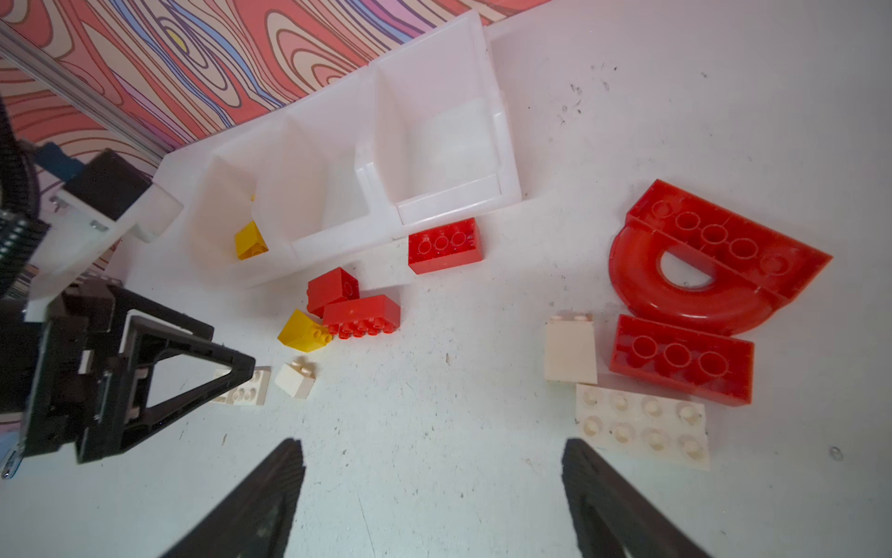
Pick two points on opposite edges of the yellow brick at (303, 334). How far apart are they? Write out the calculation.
Real size: about 3.9 cm
Edge pixels: (286, 323), (321, 347)
Apparent size = sqrt((321 - 286)^2 + (347 - 323)^2) = 42 px
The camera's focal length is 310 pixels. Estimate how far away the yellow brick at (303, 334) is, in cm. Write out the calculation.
Distance from the camera = focal length * real size / apparent size = 310 * 3.9 / 42 = 28.8 cm
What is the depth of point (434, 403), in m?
0.247
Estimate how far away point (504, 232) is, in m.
0.282
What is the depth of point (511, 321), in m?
0.249
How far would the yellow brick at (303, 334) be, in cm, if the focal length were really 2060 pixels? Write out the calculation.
Distance from the camera = focal length * real size / apparent size = 2060 * 3.9 / 42 = 191.3 cm
